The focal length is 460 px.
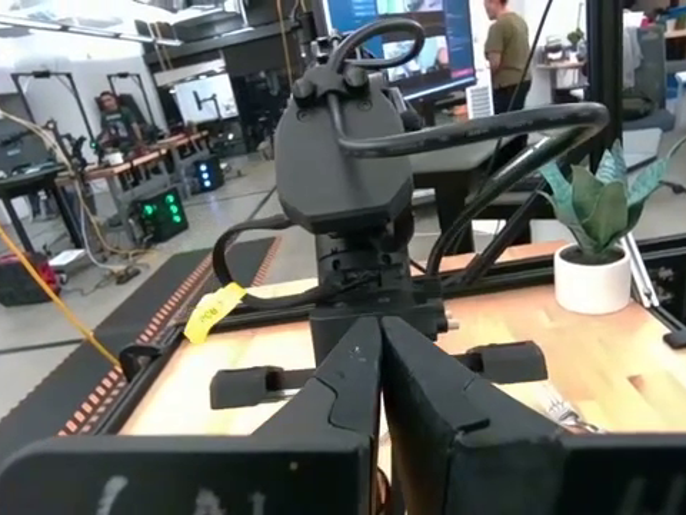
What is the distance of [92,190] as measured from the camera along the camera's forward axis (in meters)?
4.356

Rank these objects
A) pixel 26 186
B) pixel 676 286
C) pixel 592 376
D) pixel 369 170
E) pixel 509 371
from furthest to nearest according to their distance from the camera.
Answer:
pixel 26 186 → pixel 676 286 → pixel 592 376 → pixel 509 371 → pixel 369 170

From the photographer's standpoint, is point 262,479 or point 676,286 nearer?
point 262,479

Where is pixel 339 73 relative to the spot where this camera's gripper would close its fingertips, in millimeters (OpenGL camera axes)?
(-12, 105, -106)

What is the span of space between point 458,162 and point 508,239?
369 mm

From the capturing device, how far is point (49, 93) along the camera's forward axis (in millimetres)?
4576

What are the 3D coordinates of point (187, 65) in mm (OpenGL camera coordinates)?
(-1798, 2229, -5361)

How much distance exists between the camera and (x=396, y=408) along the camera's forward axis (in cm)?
9.1

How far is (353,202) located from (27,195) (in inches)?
180.51

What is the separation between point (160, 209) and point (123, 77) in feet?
5.847

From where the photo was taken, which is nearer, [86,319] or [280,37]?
[86,319]

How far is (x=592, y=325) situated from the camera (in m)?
0.624

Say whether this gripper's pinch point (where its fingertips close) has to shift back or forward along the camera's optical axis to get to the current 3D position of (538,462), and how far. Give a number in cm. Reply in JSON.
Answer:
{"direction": "back", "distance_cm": 6.9}

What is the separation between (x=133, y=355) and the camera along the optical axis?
2.492 feet

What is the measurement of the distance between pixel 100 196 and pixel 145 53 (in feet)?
6.410

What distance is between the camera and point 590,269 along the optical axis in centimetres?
62.9

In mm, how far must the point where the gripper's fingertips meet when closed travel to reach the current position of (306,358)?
603

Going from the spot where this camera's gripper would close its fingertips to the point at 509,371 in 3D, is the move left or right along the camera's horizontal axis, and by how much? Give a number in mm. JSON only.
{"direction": "right", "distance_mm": 81}

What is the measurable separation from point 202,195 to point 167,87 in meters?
1.305

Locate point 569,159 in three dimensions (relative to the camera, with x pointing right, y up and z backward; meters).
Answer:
(0.335, 0.145, -0.682)

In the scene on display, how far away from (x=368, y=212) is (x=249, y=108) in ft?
18.932

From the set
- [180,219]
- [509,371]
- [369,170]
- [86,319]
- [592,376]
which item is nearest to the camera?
[369,170]

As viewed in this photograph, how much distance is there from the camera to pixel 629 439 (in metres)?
0.035

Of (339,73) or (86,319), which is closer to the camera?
(339,73)

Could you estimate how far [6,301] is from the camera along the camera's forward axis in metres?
3.765

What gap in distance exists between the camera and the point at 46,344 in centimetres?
297.3

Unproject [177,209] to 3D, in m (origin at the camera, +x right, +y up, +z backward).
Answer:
(-1.703, 0.494, -4.774)
